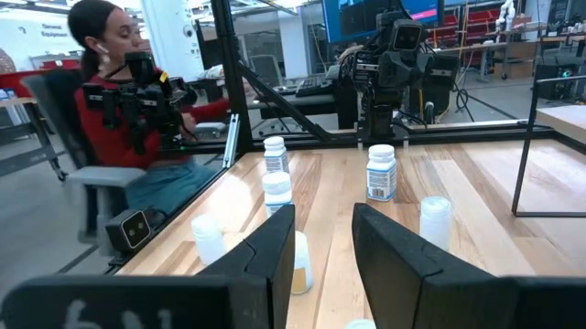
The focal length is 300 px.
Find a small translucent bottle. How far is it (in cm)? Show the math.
Position in the image: (276, 179)
Edge pixels: (264, 195), (291, 192)
Span in the image = √((291 - 264)² + (195 - 192)²) = 27 px
Physical span ≈ 3.6 cm
Distance from the camera = focal length · physical span / span in the image = 300 · 3.6 / 27 = 40.0 cm
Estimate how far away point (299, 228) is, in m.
0.443
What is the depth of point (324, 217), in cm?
46.0
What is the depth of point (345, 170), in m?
0.633
